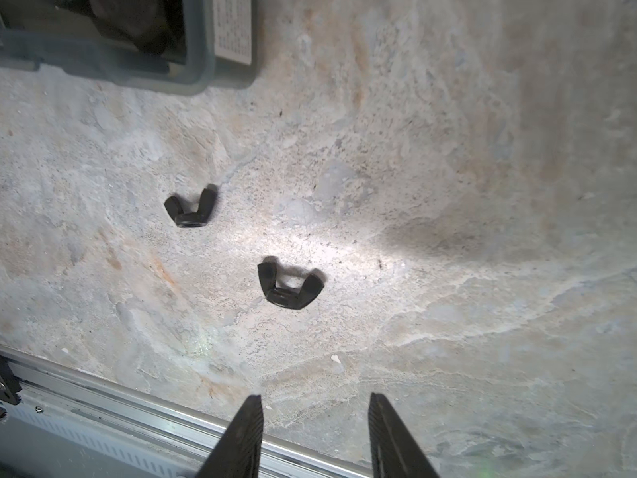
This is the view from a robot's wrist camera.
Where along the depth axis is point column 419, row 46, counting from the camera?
Roughly 108 mm from the viewpoint.
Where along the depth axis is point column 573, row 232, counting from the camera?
Roughly 116 mm from the viewpoint.
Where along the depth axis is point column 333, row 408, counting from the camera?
Roughly 197 mm from the viewpoint.
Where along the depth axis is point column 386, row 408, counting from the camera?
Roughly 81 mm from the viewpoint.
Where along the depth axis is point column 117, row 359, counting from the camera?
Roughly 250 mm from the viewpoint.
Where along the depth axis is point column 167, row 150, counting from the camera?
Roughly 155 mm from the viewpoint.
